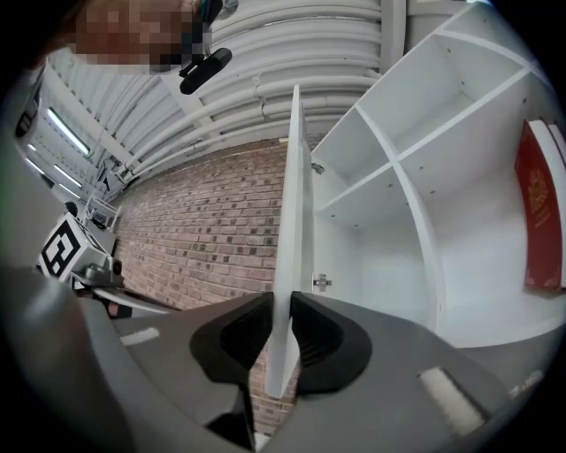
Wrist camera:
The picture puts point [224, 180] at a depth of 102.0 cm.
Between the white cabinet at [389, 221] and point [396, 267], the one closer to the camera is point [396, 267].
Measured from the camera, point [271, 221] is 76.0 cm away.
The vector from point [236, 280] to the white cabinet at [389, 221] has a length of 74.4 cm.
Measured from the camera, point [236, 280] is 65.9 cm away.
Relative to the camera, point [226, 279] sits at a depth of 67.2 cm.
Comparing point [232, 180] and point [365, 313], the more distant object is point [232, 180].
